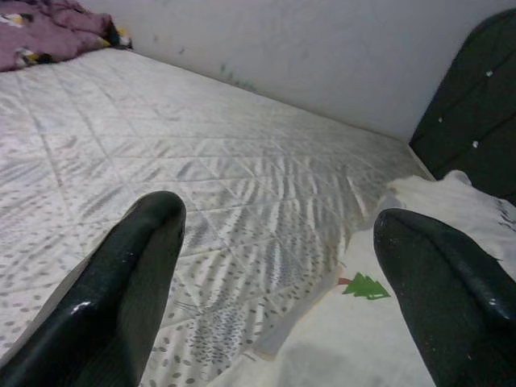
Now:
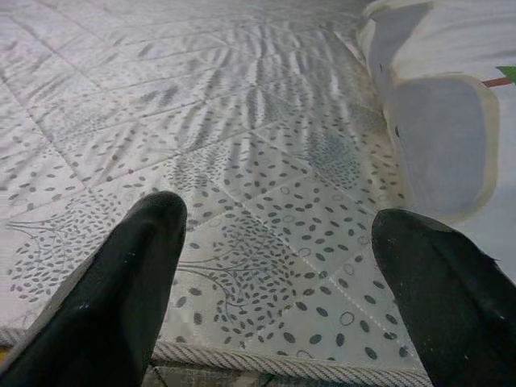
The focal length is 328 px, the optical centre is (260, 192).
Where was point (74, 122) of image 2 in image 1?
hidden
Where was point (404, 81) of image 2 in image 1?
hidden
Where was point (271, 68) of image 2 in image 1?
[290, 217]
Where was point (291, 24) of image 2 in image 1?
[311, 162]
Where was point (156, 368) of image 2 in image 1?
out of view
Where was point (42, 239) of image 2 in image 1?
out of view
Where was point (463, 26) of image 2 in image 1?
hidden
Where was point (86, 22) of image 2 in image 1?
[137, 123]
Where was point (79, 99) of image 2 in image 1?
hidden
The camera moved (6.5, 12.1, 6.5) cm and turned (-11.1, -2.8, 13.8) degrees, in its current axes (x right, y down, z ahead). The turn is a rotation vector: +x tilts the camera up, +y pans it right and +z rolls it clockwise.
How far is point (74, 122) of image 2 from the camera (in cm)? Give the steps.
Match in image 1: hidden, so can't triangulate
Depth by eye ≈ 39.1 cm
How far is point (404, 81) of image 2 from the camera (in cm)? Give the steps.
Match in image 1: hidden, so can't triangulate
Depth by eye ≈ 31.8 cm
